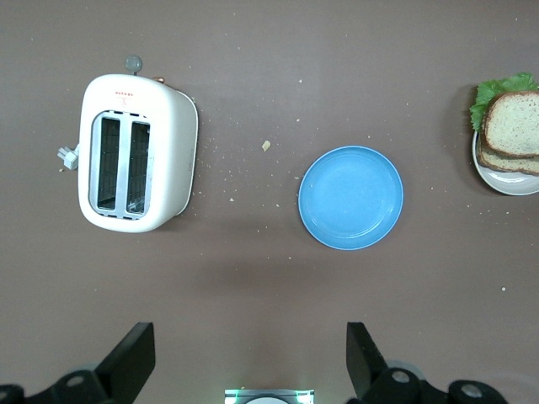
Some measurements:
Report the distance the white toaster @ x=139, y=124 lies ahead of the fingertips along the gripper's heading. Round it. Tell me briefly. 31 cm along the approach axis.
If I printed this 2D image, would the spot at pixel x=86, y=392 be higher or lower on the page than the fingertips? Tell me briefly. The spot at pixel x=86, y=392 is lower in the 2D image.
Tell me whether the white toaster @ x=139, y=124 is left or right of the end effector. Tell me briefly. Left, no doubt.
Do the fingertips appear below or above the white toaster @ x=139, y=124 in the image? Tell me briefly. The fingertips appear below the white toaster @ x=139, y=124 in the image.
